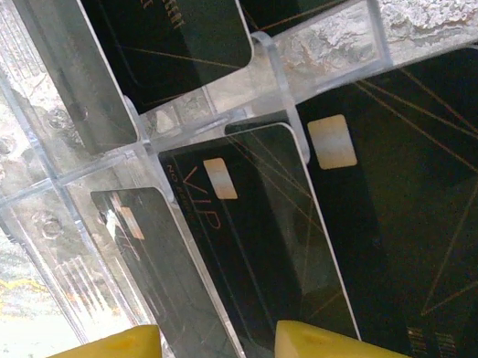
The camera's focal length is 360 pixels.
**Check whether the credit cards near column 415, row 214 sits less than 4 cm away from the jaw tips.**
no

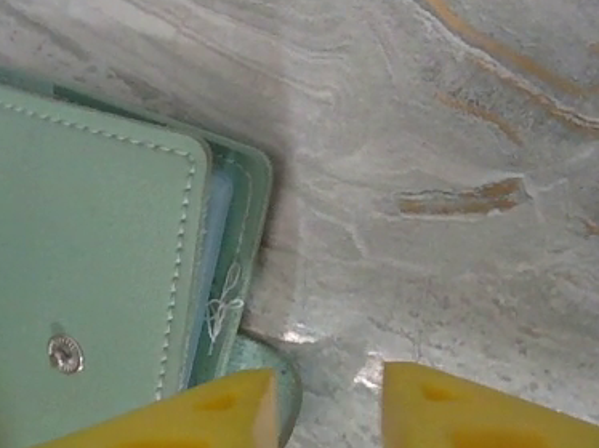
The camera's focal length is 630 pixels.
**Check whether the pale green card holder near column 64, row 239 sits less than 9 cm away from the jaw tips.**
yes

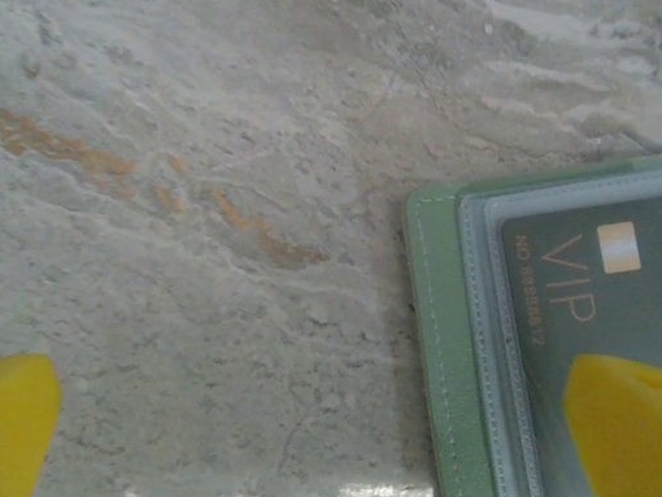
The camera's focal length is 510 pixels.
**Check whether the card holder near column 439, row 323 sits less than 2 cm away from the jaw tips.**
no

